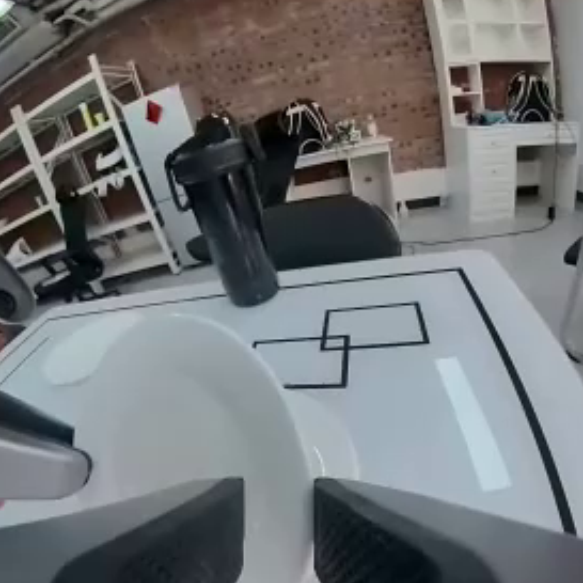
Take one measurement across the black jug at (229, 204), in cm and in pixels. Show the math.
Actual span ≈ 18.9 cm
Edge pixels: (192, 139), (277, 288)
Span in pixels = sqrt((277 - 192)^2 + (288 - 139)^2) = 172 px
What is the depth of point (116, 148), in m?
2.48
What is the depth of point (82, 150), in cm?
271.1
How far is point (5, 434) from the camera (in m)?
0.11
